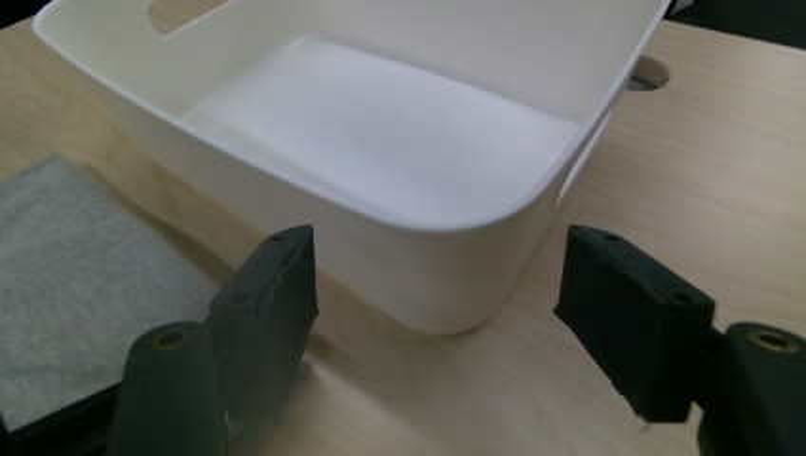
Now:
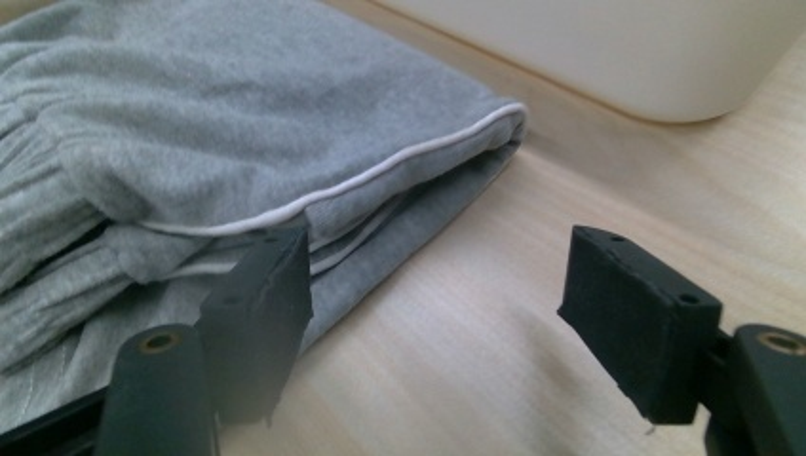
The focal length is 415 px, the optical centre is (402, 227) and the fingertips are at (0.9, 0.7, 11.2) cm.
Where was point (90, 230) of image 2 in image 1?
out of view
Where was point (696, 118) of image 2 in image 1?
[461, 329]
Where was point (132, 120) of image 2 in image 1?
out of view
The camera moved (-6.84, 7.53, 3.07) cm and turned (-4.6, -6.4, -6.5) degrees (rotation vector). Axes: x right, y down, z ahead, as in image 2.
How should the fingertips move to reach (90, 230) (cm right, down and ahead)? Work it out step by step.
In image 1: out of view, so can't triangulate
Depth ≈ 11.8 cm
Right of the camera = (x - centre x) · depth / focal length = (90 - 402) · 11.8 / 415 = -8.9 cm
Down from the camera = (y - centre y) · depth / focal length = (230 - 227) · 11.8 / 415 = 0.1 cm
From the fingertips = (right, down, depth) - fingertips = (-8.9, 0.1, 11.8) - (0.9, 0.7, 11.2) = (-9.8, -0.6, 0.6) cm
Between the fingers? no
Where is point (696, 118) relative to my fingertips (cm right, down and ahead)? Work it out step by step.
In image 1: (461, 329)
Lens distortion: small
With the camera's turn undone = (461, 329) rotated by (4.6, 6.4, 6.5) degrees = (498, 305)
Parallax in x = 498 - 696 = -198 px
Pixels from centre = 498 - 402 = 96 px
Depth = (focal length · move right - pixels from centre · move ahead) / parallax = (415 · (-6.84) - 96 · 3.07) / (-198) = (-2838.6 - 294.72) / (-198) = -3133.32 / (-198) = 15.8 cm
Right of the camera = (x - centre x) · depth / focal length = (696 - 402) · 15.8 / 415 = 11.2 cm
Down from the camera = (y - centre y) · depth / focal length = (118 - 227) · 15.8 / 415 = -4.1 cm
From the fingertips = (right, down, depth) - fingertips = (11.2, -4.1, 15.8) - (0.9, 0.7, 11.2) = (10.3, -4.8, 4.6) cm
Between the fingers? no
